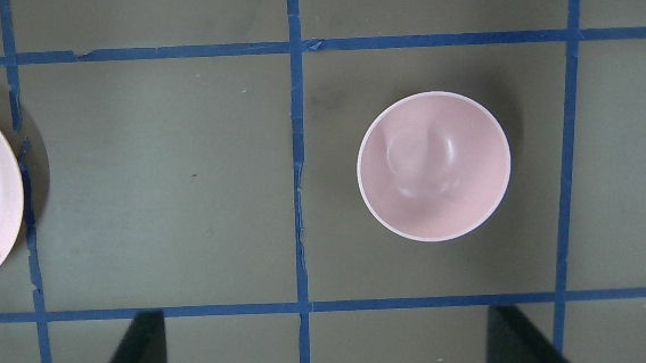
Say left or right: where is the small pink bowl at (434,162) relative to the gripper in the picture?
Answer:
right
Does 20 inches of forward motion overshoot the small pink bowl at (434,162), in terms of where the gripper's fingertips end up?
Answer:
yes
